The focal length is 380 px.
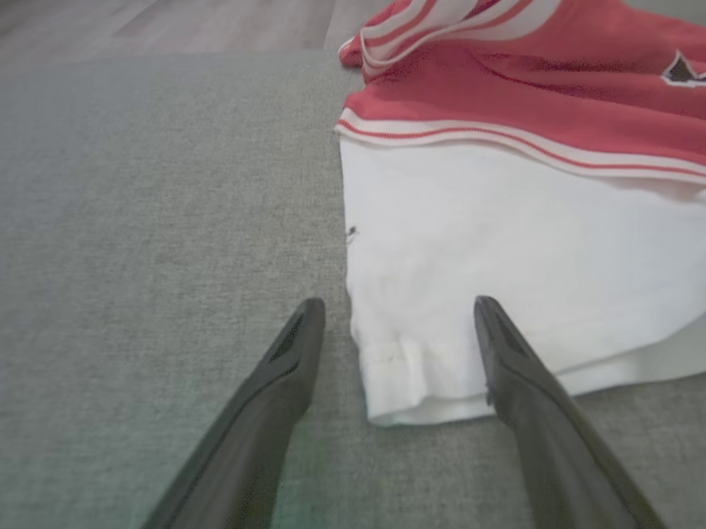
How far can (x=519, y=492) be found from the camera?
7.7 cm

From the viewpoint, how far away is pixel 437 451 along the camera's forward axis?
0.277 feet

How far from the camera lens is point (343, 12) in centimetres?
141.0

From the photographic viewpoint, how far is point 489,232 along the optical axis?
0.121 m

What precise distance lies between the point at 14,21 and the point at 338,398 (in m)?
2.094

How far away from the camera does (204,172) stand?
0.529ft

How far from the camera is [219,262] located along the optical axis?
0.128m

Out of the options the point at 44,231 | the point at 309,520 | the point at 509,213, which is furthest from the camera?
the point at 44,231

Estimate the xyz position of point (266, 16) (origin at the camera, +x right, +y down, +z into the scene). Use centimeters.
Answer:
(-30.9, -89.7, 140.5)

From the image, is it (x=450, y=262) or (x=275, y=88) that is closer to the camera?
(x=450, y=262)

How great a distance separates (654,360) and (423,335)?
6.2cm

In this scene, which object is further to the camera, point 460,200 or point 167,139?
point 167,139

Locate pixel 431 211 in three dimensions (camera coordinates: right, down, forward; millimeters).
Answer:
(28, -19, 130)

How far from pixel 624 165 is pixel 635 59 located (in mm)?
52

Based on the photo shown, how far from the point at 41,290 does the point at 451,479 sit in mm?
137

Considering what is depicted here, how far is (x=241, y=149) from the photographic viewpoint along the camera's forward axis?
17.1 cm

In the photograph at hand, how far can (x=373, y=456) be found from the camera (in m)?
0.086

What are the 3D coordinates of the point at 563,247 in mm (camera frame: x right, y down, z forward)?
(68, -6, 114)

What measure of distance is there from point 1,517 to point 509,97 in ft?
0.678

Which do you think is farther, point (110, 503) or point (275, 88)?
point (275, 88)

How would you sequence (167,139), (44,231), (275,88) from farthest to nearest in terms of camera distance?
1. (275,88)
2. (167,139)
3. (44,231)

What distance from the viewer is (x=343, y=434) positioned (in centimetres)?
8.9

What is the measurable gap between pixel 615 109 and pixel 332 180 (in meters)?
0.115
